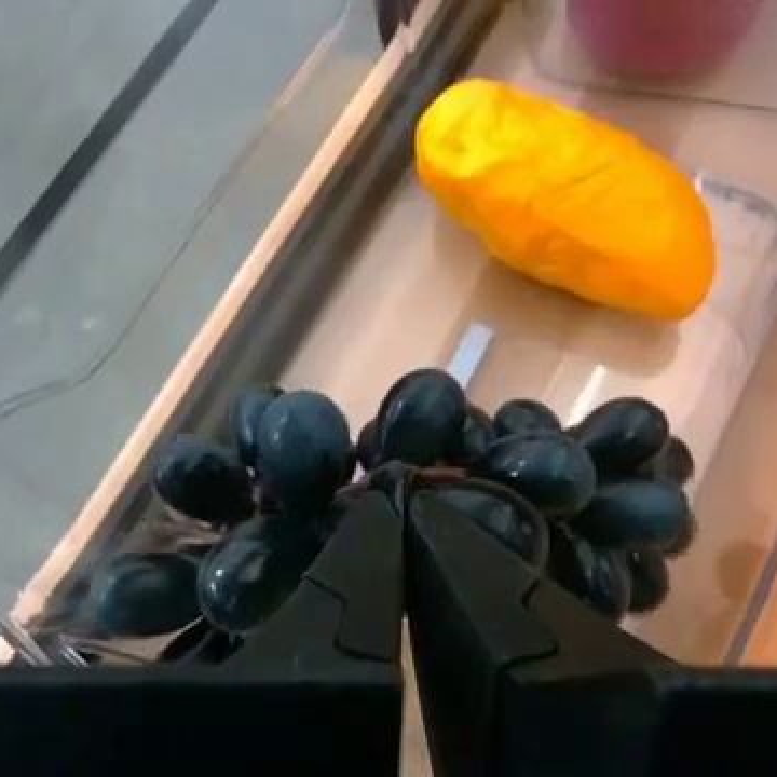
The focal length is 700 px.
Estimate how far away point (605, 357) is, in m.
0.245
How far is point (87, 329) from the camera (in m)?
1.395
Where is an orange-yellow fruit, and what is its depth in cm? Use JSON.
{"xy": [579, 206], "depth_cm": 21.7}
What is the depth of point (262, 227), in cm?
28.1
